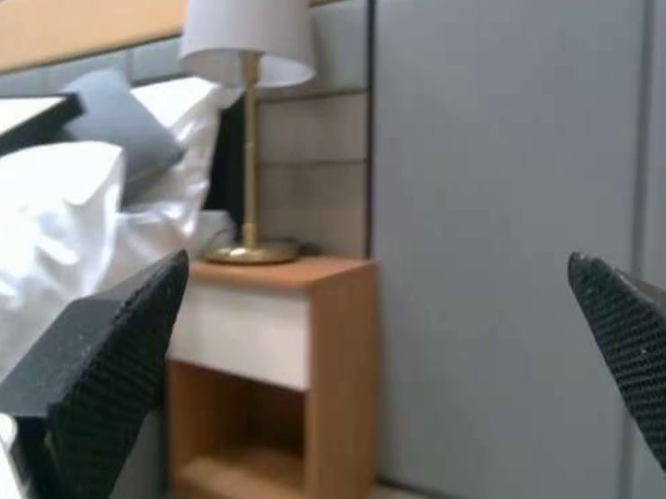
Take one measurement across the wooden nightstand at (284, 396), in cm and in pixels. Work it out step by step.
Physical size ≈ 47.3 cm
Opposite edges: (168, 394), (376, 399)
Size in pixels = √((376 - 168)² + (399 - 394)²) = 208 px
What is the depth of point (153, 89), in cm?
111.9
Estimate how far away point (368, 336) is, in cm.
100.6
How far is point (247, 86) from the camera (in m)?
1.008
